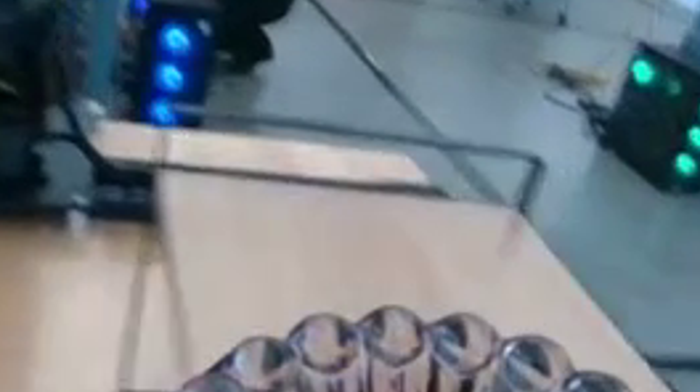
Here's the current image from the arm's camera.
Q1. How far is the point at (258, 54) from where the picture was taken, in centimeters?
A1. 365.6 centimeters.

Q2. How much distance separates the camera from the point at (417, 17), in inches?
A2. 208.7 inches.

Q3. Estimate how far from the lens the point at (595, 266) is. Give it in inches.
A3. 115.3 inches.

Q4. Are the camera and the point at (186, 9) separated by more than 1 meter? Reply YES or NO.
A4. YES.

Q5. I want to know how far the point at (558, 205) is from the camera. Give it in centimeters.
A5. 330.3 centimeters.

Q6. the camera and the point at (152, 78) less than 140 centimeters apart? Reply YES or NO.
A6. NO.

